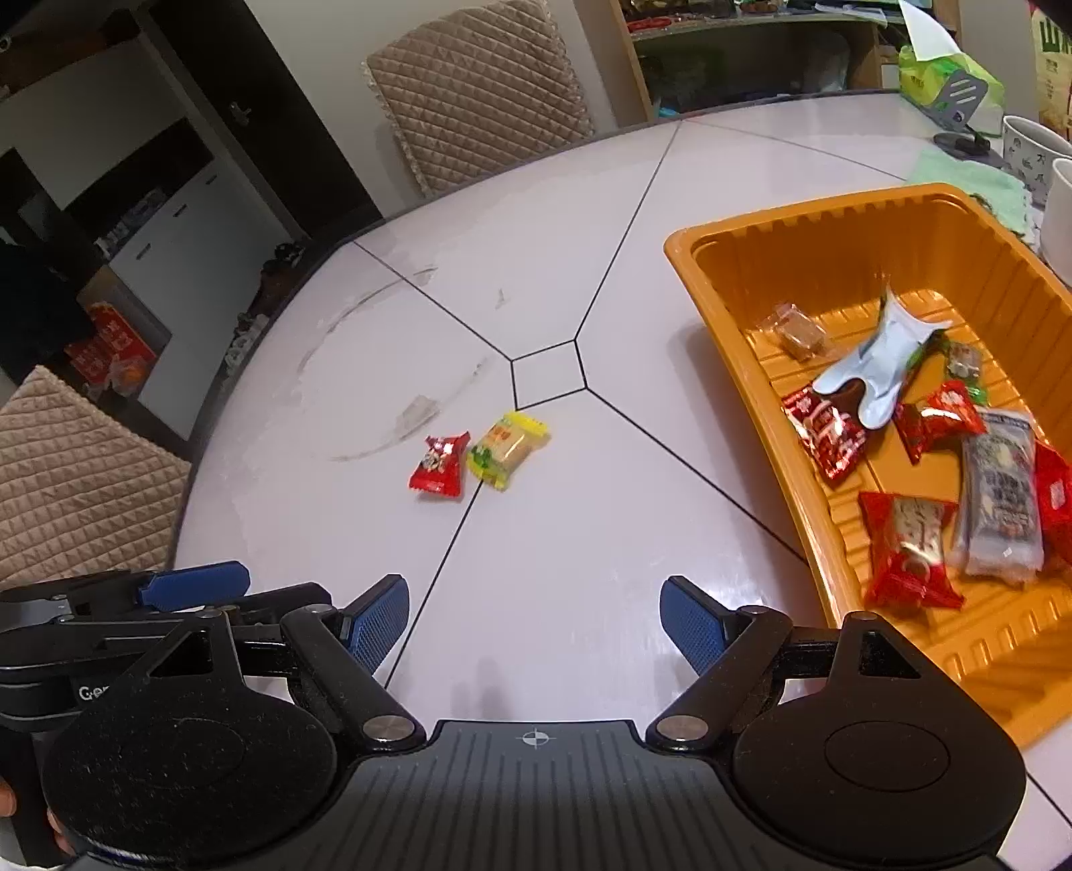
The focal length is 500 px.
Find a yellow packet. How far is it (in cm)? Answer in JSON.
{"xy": [519, 433], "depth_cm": 27.8}
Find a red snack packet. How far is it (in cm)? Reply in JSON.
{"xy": [910, 573], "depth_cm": 14.8}
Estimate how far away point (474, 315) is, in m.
0.374
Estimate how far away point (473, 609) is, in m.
0.244
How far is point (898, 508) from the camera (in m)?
0.163
